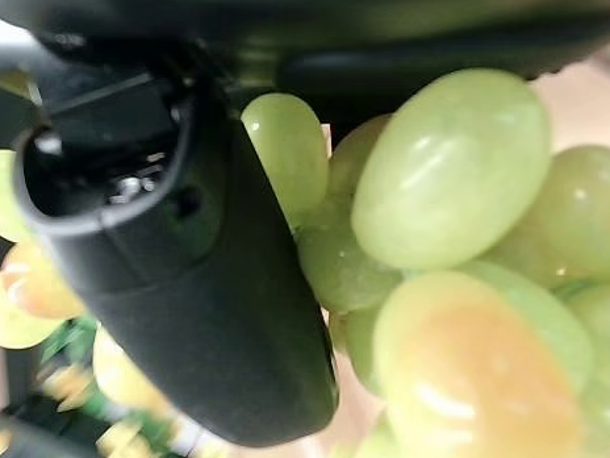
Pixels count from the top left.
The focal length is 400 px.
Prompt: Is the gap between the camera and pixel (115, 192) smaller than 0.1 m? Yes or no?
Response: Yes.

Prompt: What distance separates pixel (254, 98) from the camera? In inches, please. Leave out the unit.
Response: 3.2

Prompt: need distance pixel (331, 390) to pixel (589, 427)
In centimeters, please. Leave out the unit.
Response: 5.0

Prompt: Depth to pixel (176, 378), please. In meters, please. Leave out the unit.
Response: 0.072

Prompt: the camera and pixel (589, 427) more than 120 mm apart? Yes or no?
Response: No.

